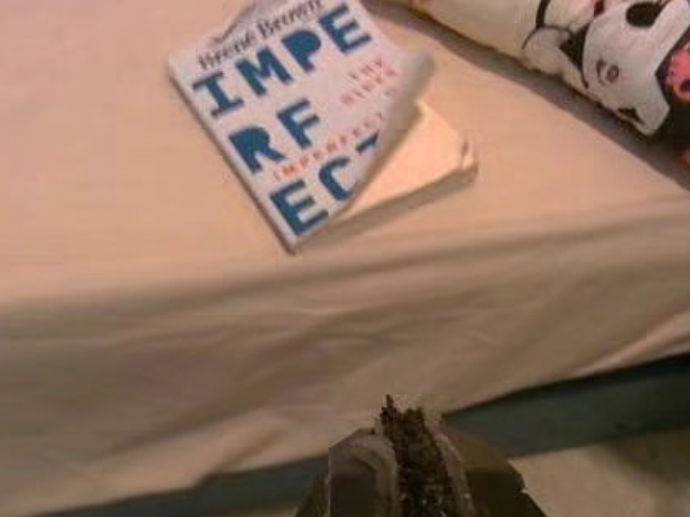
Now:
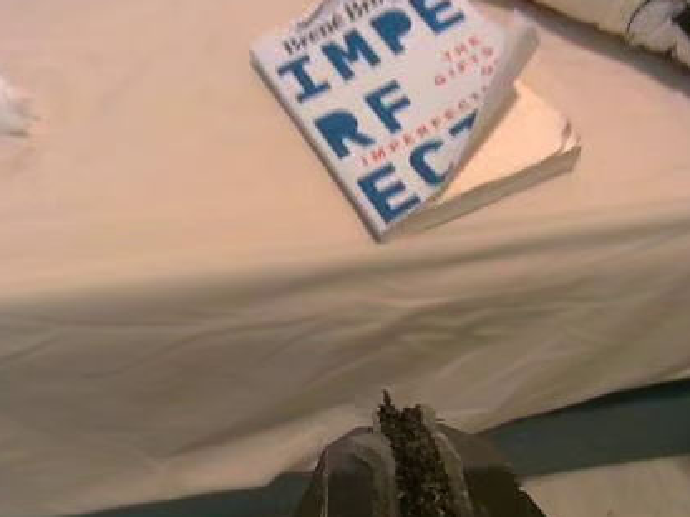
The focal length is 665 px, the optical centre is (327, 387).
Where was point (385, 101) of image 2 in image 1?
[296, 118]
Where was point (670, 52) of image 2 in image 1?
[561, 75]
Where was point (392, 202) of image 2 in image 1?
[302, 216]
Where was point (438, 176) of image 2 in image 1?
[345, 191]
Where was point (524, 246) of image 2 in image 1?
[428, 256]
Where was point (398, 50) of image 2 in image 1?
[309, 69]
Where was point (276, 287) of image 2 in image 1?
[193, 297]
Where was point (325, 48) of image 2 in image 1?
[239, 65]
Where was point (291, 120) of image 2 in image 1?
[206, 134]
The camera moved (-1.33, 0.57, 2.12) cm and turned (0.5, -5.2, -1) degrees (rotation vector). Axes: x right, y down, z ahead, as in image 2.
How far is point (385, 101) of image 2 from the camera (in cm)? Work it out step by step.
In image 1: (296, 118)
Lens distortion: small
Without the rotation = (296, 118) rotated by (-0.5, 5.2, 1) degrees = (361, 125)
Disparity in x = 361 - 385 = -24 px
Pixels from centre = 361 - 327 = 34 px
Depth = (focal length * move right - pixels from centre * move ahead) / disparity = (665 * (-1.33) - 34 * 2.12) / (-24) = (-884.45 - 72.08) / (-24) = -956.53 / (-24) = 39.9 cm
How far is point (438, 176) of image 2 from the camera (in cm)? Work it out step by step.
In image 1: (345, 191)
Lens distortion: small
Without the rotation = (345, 191) rotated by (-0.5, 5.2, 1) degrees = (409, 197)
Disparity in x = 409 - 438 = -29 px
Pixels from centre = 409 - 327 = 82 px
Depth = (focal length * move right - pixels from centre * move ahead) / disparity = (665 * (-1.33) - 82 * 2.12) / (-29) = (-884.45 - 173.84) / (-29) = -1058.29 / (-29) = 36.5 cm
